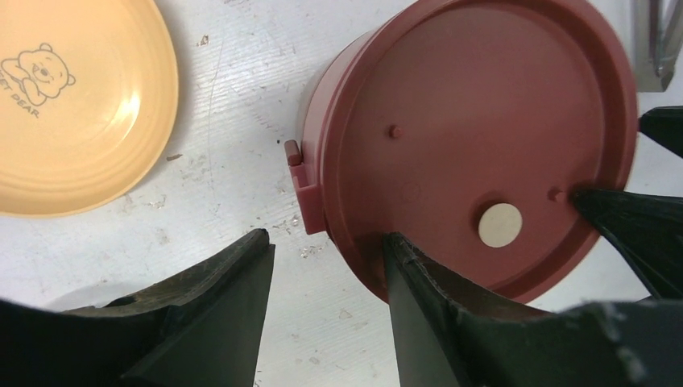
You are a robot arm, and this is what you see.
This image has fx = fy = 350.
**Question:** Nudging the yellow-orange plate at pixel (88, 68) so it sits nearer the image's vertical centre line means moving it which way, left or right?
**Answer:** right

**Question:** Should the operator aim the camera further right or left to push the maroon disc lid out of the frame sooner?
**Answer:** left

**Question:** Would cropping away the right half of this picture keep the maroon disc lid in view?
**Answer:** no

